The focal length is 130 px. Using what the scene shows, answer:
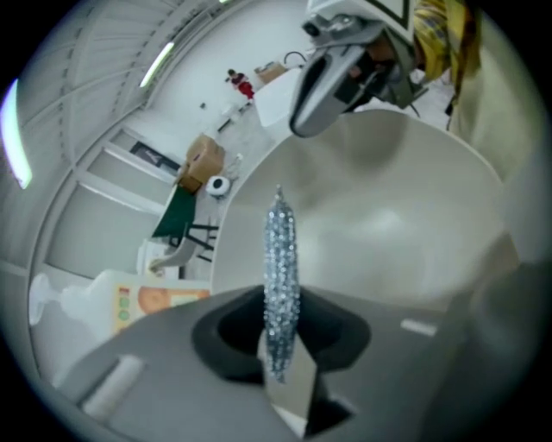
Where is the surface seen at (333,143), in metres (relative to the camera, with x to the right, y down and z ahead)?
(0.073, -0.101, 0.146)

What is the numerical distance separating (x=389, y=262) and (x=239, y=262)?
7.39 inches

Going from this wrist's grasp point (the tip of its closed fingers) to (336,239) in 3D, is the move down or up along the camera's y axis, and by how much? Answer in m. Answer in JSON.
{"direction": "up", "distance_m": 0.029}

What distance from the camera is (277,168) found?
6.78 inches

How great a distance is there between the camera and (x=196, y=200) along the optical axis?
2.51 m

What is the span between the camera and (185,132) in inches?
127.89

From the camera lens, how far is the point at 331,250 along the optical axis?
16.9 centimetres

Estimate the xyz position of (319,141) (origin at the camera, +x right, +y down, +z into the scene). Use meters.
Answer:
(0.055, -0.105, 0.148)

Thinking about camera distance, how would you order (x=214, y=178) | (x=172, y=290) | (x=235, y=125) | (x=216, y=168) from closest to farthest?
(x=172, y=290) < (x=214, y=178) < (x=216, y=168) < (x=235, y=125)

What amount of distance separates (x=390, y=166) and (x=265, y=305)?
0.20m

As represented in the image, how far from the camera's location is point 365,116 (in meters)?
0.10

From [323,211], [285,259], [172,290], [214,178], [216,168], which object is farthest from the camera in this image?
[216,168]

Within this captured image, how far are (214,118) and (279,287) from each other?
16.259ft

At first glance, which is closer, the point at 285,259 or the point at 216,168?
the point at 285,259

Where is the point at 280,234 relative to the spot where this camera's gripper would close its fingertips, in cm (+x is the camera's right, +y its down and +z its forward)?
(-0.5, -4.4, -1.8)

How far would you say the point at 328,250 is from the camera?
17.1cm

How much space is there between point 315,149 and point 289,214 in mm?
118

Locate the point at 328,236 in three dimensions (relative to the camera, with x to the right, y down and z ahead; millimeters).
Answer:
(73, 22, 178)

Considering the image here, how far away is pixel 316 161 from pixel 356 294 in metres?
0.18

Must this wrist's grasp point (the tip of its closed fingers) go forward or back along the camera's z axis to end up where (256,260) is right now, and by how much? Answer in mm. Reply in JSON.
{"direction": "forward", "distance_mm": 70}

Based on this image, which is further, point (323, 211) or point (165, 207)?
point (165, 207)

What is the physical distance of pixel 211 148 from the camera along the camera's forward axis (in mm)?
2227

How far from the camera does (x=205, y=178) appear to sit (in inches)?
91.09

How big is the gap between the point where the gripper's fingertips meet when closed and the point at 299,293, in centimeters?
2.5

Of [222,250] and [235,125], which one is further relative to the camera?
[235,125]

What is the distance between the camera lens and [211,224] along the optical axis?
1.81m

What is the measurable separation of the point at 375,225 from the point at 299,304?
5.41 inches
